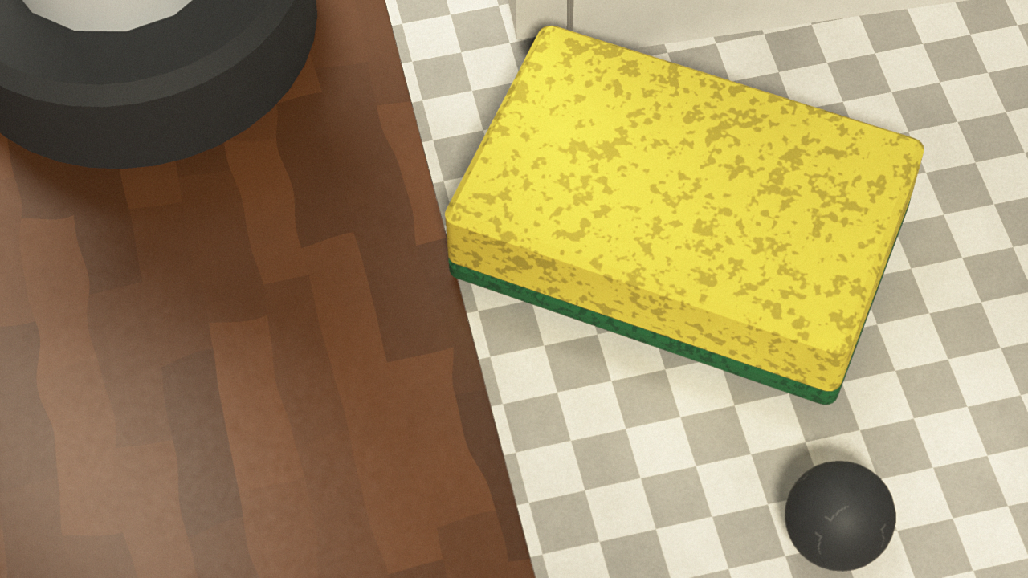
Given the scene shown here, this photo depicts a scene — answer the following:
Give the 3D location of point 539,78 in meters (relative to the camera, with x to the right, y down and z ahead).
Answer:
(0.006, -0.054, 0.504)

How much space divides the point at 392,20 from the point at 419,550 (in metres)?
0.161

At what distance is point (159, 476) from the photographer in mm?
478

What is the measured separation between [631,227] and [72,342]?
0.145m

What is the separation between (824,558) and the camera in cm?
44.6

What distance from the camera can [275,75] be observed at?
0.525 metres

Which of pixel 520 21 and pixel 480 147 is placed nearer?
pixel 480 147

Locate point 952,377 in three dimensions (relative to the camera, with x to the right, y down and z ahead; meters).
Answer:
(0.108, 0.022, 0.487)

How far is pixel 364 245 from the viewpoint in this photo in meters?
0.513

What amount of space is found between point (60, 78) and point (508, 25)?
12.5 cm

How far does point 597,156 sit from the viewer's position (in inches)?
19.31

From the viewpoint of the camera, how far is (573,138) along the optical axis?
1.619ft

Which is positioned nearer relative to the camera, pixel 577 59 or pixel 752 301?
pixel 752 301

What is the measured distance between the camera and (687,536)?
1.527ft

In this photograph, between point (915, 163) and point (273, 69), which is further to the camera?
point (273, 69)

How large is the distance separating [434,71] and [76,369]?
12.7 centimetres

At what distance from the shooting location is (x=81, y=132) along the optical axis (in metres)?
0.509

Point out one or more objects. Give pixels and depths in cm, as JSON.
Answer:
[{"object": "sponge", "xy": [683, 211], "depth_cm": 48.1}]
